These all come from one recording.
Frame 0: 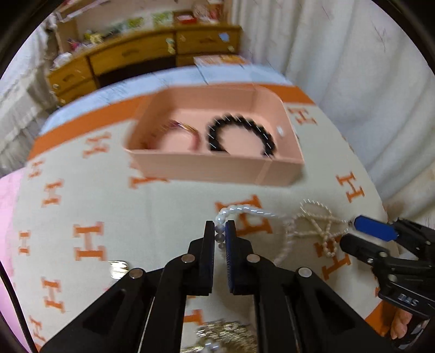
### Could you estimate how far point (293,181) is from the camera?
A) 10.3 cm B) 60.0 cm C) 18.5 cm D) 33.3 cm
C

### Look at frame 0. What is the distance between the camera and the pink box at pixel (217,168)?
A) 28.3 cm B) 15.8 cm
B

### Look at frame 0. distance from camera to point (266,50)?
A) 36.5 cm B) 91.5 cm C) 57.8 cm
C

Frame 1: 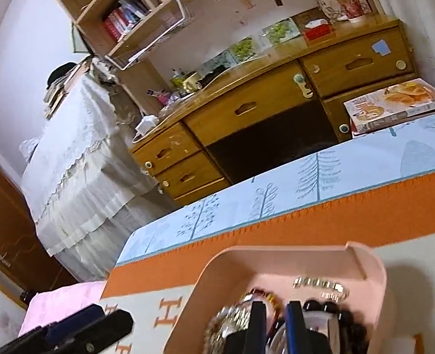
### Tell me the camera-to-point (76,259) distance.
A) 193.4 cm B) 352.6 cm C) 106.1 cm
A

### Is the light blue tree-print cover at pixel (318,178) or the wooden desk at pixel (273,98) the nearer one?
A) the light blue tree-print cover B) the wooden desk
A

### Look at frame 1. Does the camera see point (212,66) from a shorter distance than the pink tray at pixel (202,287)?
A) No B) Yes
A

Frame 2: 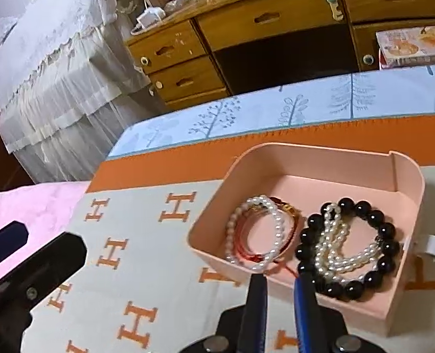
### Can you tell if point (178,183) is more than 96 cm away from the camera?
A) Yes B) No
B

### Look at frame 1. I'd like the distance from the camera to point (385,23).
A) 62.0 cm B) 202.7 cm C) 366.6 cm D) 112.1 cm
A

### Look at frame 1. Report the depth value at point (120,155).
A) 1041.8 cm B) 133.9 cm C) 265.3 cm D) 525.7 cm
B

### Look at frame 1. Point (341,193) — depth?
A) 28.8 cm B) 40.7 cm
A

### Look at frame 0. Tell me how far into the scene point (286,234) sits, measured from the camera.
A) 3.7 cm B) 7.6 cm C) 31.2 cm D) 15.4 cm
D

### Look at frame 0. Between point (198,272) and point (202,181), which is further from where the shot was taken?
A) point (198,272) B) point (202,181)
B

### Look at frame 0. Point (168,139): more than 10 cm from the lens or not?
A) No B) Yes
B

